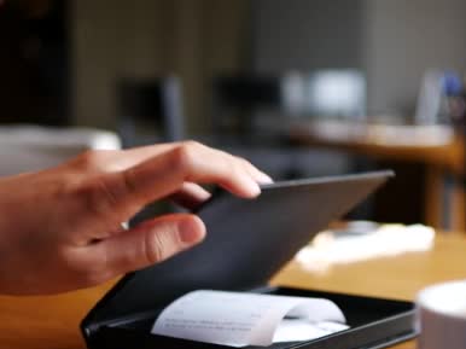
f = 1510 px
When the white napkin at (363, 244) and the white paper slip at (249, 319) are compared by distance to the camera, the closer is the white paper slip.
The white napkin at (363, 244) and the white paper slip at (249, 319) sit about 516 mm from each other.
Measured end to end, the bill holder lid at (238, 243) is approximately 207 mm.
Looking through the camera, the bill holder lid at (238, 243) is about 912 mm away.
